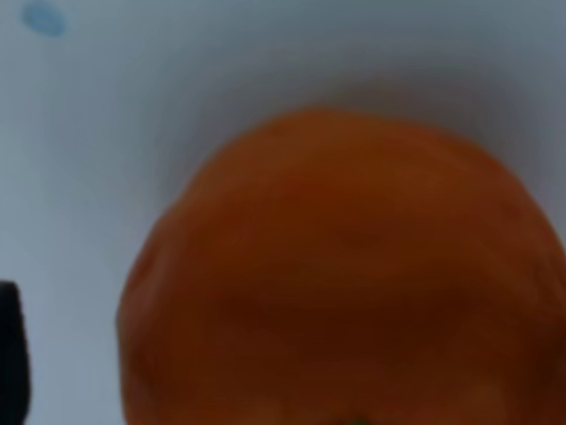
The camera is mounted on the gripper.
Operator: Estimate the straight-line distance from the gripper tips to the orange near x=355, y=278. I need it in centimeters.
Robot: roughly 1.2 centimeters
